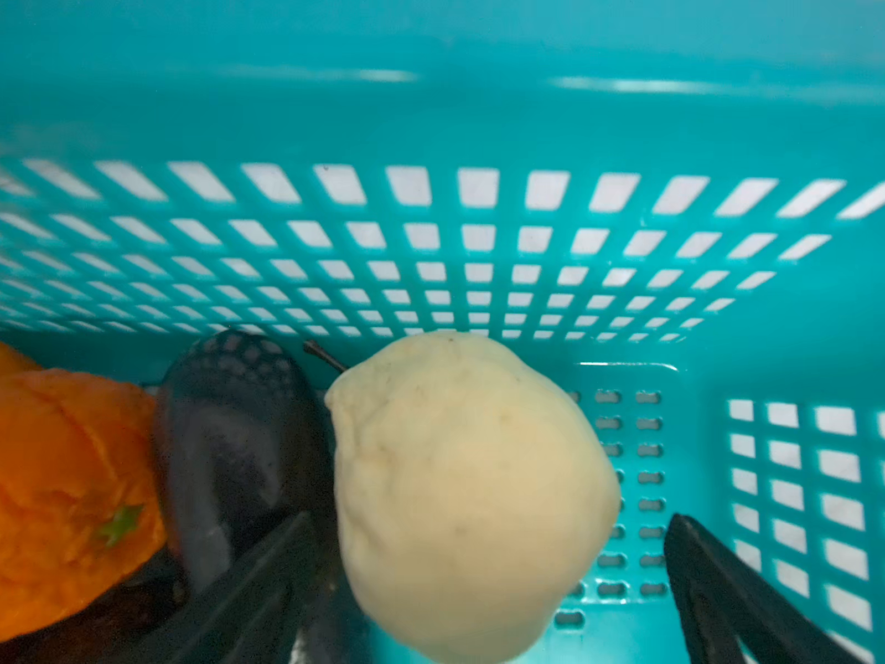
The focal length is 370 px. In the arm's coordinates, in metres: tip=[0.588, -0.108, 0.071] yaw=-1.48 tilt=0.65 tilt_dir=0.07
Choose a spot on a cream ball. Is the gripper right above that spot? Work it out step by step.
Cream ball: pixel (470, 459)
Spot straight below the gripper: (489, 543)
Gap right in the picture ≈ -0.004 m
Gap up in the picture ≈ 0.020 m
Picture right, in the arm's axes = (cos(yaw), sin(yaw)) = (cos(-1.48), sin(-1.48)) = (0.091, -0.996)
Picture up, in the arm's axes = (-sin(yaw), cos(yaw)) = (0.996, 0.091)
Move = gap right * picture right + gap up * picture up = -0.004 * (0.091, -0.996) + 0.020 * (0.996, 0.091) = (0.020, 0.006) m
Goal = tip + move = (0.588, -0.108) + (0.020, 0.006) = (0.608, -0.102) m
Length of the move = sqrt(0.020^2 + 0.006^2) = 0.021 m
Lined up (within 0.02 m)? 0.021 >= 0.02, so no
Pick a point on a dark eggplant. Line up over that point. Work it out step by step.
Dark eggplant: pixel (240, 437)
Spot straight below the gripper: (489, 543)
Gap right in the picture ≈ -0.066 m
Gap up in the picture ≈ 0.023 m
Picture right, in the arm's axes = (cos(yaw), sin(yaw)) = (cos(-1.48), sin(-1.48)) = (0.091, -0.996)
Picture up, in the arm's axes = (-sin(yaw), cos(yaw)) = (0.996, 0.091)
Move = gap right * picture right + gap up * picture up = -0.066 * (0.091, -0.996) + 0.023 * (0.996, 0.091) = (0.017, 0.068) m
Goal = tip + move = (0.588, -0.108) + (0.017, 0.068) = (0.605, -0.040) m
Length of the move = sqrt(0.017^2 + 0.068^2) = 0.070 m
Lined up before the move (within 0.02 m)? 0.070 >= 0.02, so no
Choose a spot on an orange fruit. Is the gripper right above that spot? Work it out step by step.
Orange fruit: pixel (56, 488)
Spot straight below the gripper: (489, 543)
Gap right in the picture ≈ -0.103 m
Gap up in the picture ≈ 0.013 m
Picture right, in the arm's axes = (cos(yaw), sin(yaw)) = (cos(-1.48), sin(-1.48)) = (0.091, -0.996)
Picture up, in the arm's axes = (-sin(yaw), cos(yaw)) = (0.996, 0.091)
Move = gap right * picture right + gap up * picture up = -0.103 * (0.091, -0.996) + 0.013 * (0.996, 0.091) = (0.004, 0.104) m
Goal = tip + move = (0.588, -0.108) + (0.004, 0.104) = (0.592, -0.004) m
Length of the move = sqrt(0.004^2 + 0.104^2) = 0.104 m
Lined up (within 0.02 m)? 0.104 >= 0.02, so no
